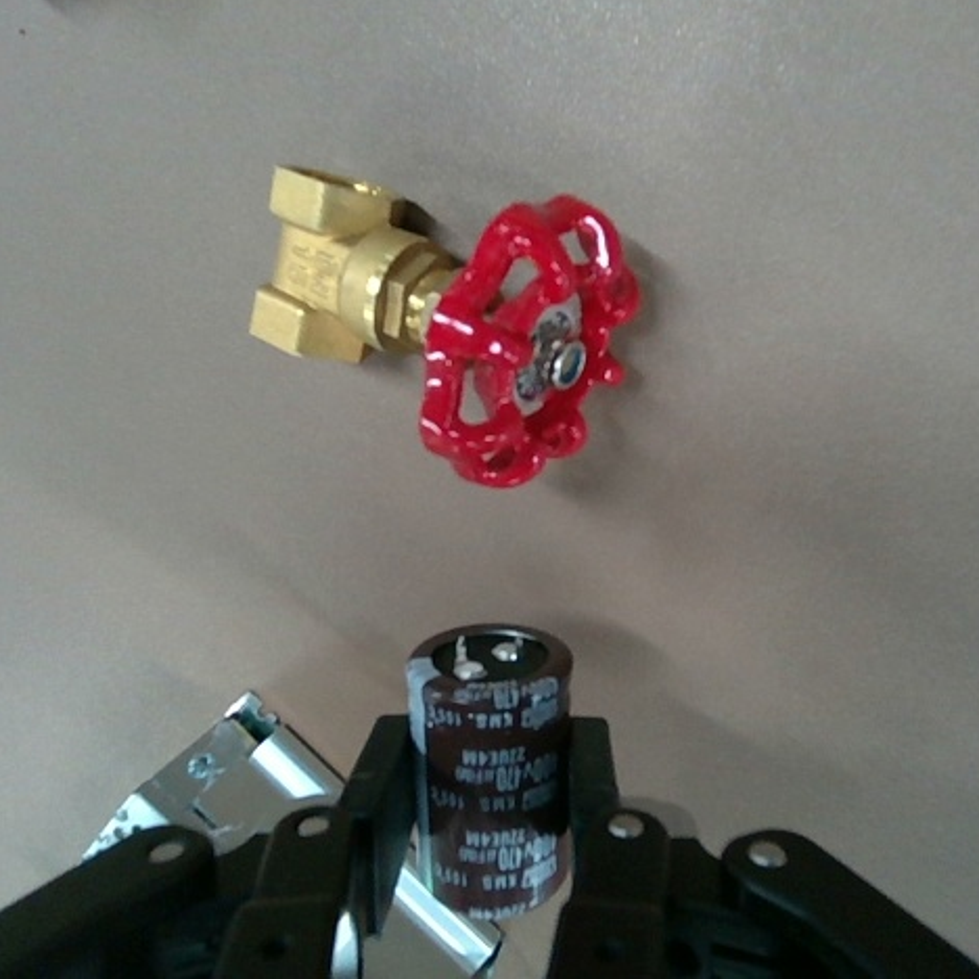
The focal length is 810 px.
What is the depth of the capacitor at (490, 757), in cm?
14.3
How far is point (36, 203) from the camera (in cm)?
19.7
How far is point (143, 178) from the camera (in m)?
0.186
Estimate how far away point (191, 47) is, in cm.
17.4
